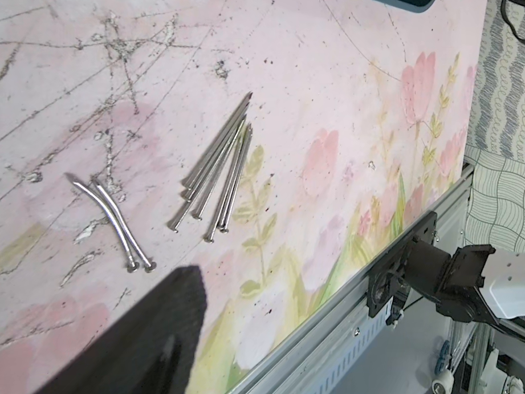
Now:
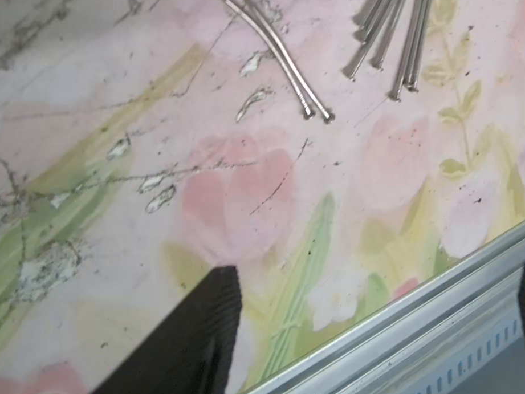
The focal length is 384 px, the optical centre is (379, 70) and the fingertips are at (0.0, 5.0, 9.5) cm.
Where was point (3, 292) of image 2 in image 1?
out of view
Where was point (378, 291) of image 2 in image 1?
out of view
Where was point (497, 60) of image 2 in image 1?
[290, 196]
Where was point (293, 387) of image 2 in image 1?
out of view
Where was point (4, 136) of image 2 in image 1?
out of view
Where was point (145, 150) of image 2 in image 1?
out of view
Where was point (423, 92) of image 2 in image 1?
[232, 230]
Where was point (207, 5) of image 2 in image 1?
[55, 189]
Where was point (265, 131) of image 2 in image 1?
[87, 290]
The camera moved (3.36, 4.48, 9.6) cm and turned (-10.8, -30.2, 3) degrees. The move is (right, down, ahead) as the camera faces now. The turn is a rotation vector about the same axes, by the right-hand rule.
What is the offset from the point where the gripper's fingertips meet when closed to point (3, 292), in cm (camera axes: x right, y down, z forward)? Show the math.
Match in image 1: out of view, so can't triangulate
Depth by eye ≈ 15.7 cm
Right of the camera ≈ -15.4 cm
Down from the camera ≈ 8.5 cm
From the fingertips = (right, down, depth) - fingertips = (-15.4, 8.5, 15.7) - (0.0, 5.0, 9.5) = (-15.4, 3.5, 6.2) cm
Would the fingertips close on that exact spot? no
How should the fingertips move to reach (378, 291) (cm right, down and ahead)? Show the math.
Match in image 1: out of view, so can't triangulate
Depth by eye ≈ 26.7 cm
Right of the camera ≈ -0.1 cm
Down from the camera ≈ 14.4 cm
From the fingertips = (right, down, depth) - fingertips = (-0.1, 14.4, 26.7) - (0.0, 5.0, 9.5) = (-0.1, 9.4, 17.2) cm
Would the fingertips close on that exact spot? no
